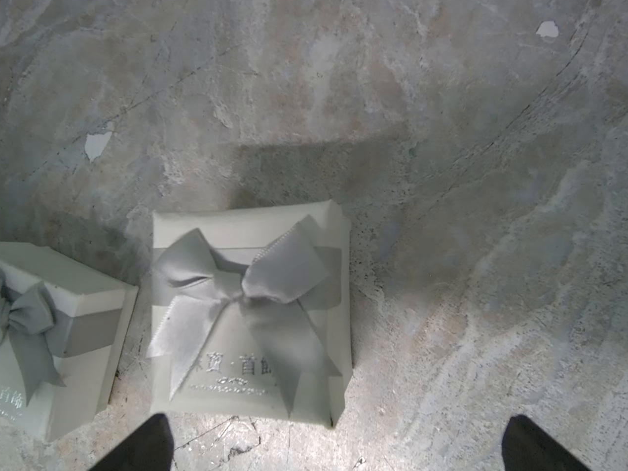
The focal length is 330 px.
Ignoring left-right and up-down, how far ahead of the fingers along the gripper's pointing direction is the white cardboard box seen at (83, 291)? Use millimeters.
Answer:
Roughly 74 millimeters.
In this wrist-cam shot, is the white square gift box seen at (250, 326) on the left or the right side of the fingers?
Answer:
Left for the white square gift box seen at (250, 326).
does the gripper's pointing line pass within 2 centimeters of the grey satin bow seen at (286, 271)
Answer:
no
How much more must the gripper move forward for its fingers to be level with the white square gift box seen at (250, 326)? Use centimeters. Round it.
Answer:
I'd say 3 centimeters.
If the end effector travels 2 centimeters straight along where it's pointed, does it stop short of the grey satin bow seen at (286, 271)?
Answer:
yes
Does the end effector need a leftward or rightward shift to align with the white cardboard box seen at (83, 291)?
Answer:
Should be left.
